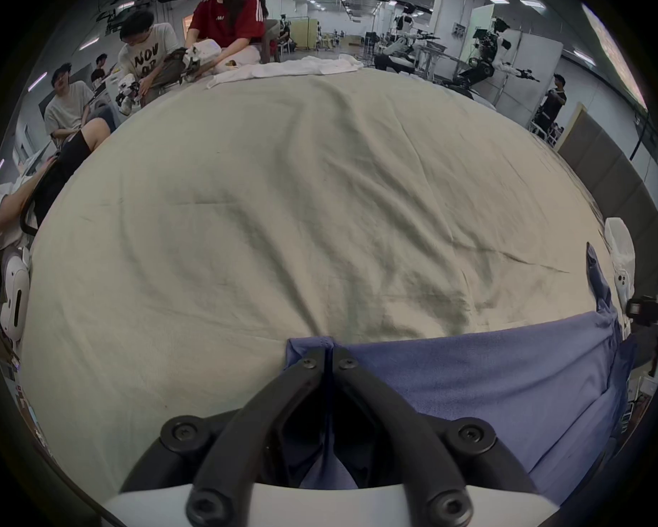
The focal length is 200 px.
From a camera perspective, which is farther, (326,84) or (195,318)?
(326,84)

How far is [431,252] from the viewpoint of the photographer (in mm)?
124

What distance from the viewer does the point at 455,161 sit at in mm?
185

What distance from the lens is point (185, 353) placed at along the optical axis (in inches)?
3.45

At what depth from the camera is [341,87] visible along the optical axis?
295 millimetres

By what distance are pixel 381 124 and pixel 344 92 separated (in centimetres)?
14.7

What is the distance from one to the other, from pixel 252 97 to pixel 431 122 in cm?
30.3

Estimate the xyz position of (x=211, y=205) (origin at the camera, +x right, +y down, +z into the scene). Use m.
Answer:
(-0.090, -0.044, 0.135)

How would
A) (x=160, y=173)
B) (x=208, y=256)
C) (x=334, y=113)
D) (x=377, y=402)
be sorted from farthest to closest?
(x=334, y=113), (x=160, y=173), (x=208, y=256), (x=377, y=402)

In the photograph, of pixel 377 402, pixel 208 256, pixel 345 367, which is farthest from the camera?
pixel 208 256

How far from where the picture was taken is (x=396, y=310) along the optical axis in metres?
0.105

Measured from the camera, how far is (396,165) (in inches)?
6.53

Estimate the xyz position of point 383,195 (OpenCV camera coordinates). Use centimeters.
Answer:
(4.2, -5.2, 14.5)

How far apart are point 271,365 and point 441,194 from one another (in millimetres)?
179

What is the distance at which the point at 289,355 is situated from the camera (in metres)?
0.094

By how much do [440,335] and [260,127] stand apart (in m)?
0.263

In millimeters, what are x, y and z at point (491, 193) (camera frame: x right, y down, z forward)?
(177, -76, 166)

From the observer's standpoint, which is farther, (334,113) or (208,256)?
(334,113)

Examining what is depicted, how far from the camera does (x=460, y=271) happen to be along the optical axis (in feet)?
0.388

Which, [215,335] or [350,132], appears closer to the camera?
[215,335]

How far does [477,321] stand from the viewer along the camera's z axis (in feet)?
0.337

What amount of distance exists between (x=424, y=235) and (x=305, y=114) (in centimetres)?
21.2

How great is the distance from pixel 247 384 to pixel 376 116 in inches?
12.28
